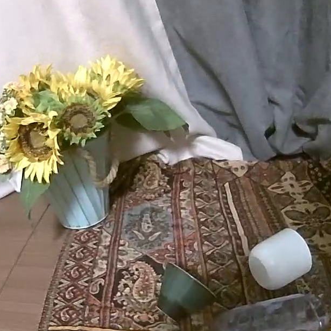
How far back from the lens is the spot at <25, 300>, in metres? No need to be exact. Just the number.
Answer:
0.42
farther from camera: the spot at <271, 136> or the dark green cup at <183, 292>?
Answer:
spot at <271, 136>
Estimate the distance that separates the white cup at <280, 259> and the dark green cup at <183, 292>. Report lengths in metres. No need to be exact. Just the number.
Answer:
0.13
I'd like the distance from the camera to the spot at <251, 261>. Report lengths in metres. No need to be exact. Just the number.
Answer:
0.41
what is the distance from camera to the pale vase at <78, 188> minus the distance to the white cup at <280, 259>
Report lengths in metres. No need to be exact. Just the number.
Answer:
0.13
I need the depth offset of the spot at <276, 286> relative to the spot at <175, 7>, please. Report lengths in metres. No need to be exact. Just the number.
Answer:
-0.16
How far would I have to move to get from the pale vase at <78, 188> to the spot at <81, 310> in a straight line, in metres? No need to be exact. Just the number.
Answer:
0.19
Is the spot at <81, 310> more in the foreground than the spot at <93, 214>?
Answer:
yes
